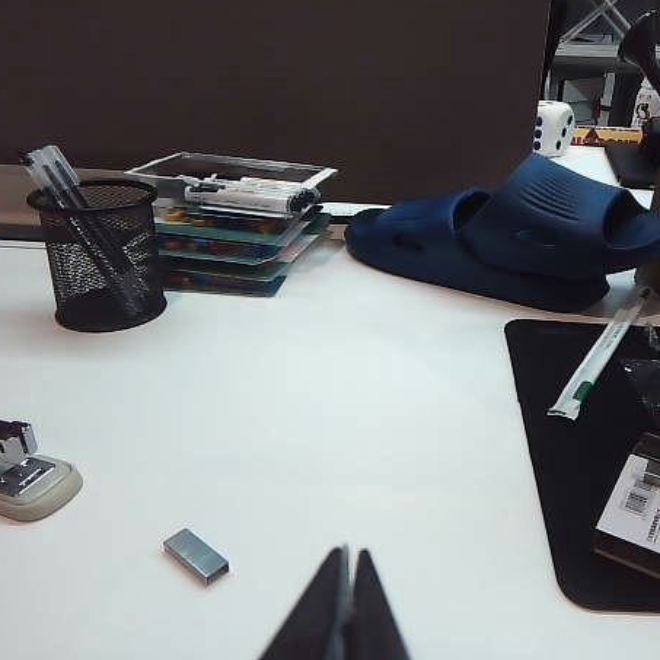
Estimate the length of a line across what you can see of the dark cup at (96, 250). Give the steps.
Real size ≈ 12.7 cm
Opposite edges: (90, 180), (104, 331)
Size in the image = √((104 - 90)² + (331 - 180)²) = 152 px
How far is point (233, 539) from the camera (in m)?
0.326
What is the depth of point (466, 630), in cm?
28.6
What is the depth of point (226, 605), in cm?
29.1
